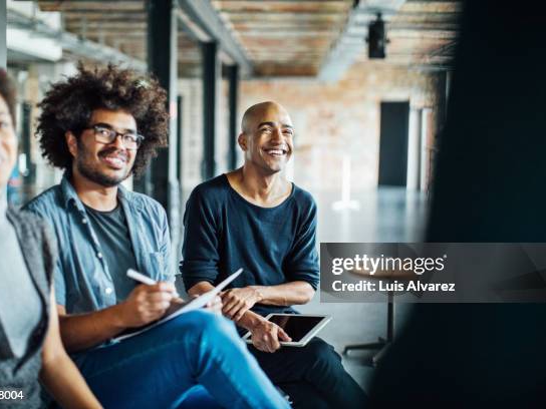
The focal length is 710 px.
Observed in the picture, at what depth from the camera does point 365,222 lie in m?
8.80

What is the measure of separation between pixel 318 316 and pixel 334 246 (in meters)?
0.81

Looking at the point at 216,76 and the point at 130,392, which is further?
the point at 216,76

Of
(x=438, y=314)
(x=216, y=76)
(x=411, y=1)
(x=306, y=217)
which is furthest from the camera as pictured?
(x=216, y=76)

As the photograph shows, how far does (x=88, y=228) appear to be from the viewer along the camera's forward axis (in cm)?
164

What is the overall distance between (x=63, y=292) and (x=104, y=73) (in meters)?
0.53

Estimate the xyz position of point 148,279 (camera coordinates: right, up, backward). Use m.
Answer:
(-0.26, -0.16, -1.48)

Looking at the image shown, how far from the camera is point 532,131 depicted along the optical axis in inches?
76.7

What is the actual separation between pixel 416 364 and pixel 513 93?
29.7 inches

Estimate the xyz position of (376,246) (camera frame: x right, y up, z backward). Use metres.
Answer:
(0.68, -0.27, -4.65)

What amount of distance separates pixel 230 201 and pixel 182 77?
609 inches

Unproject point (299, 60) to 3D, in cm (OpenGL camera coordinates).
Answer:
(58, 314, -1555)

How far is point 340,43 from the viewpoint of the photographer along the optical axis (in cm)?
989

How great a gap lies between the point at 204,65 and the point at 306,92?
22.4 ft

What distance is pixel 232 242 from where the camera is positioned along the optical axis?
2128 millimetres

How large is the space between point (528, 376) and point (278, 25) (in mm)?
9083

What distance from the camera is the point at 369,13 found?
7481 mm

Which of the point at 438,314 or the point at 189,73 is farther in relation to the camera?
the point at 189,73

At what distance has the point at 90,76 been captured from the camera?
1.72 metres

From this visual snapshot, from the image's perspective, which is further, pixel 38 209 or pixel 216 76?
pixel 216 76

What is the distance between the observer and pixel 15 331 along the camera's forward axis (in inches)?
52.0

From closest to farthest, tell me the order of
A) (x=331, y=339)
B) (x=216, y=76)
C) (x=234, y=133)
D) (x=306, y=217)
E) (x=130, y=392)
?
(x=130, y=392), (x=306, y=217), (x=331, y=339), (x=216, y=76), (x=234, y=133)

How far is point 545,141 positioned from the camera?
197cm
